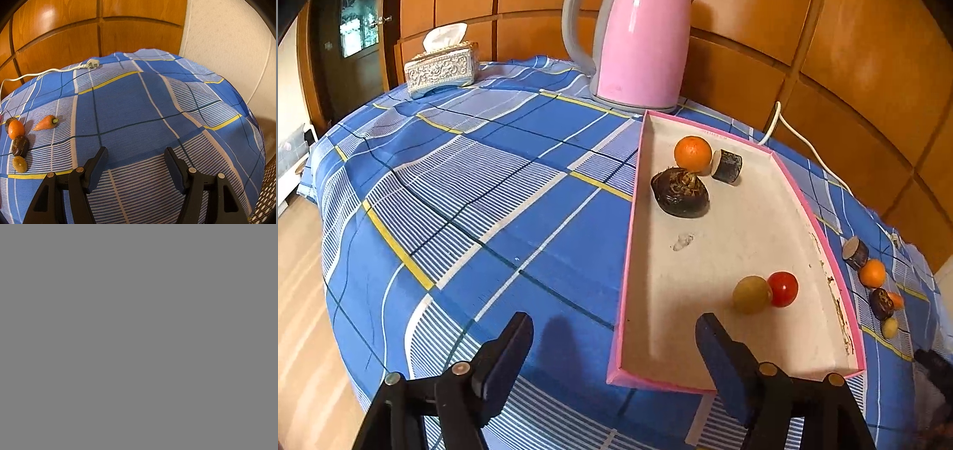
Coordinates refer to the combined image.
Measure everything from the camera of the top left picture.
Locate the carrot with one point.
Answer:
[45,122]

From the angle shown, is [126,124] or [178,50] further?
[178,50]

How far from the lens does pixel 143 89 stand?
0.192m

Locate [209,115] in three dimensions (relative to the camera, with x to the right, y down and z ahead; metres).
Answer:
(0.133, 0.004, 0.166)

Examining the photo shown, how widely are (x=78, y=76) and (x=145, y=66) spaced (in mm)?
188

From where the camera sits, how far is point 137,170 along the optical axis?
0.102 meters

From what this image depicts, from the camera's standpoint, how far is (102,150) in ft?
0.320

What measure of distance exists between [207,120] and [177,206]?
14.9 centimetres

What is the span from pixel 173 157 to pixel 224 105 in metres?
0.170

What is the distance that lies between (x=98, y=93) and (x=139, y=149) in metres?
0.131

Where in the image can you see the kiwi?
(19, 164)

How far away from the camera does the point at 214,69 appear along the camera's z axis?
334 mm

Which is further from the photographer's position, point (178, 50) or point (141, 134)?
point (178, 50)

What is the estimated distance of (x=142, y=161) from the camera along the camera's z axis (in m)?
0.110

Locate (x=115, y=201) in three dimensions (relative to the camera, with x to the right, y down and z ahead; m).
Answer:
(-0.021, 0.086, 0.075)

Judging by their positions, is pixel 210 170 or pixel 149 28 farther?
pixel 149 28

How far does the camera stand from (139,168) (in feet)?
0.342

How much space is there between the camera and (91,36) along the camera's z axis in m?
0.291

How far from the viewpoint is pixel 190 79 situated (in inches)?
10.61
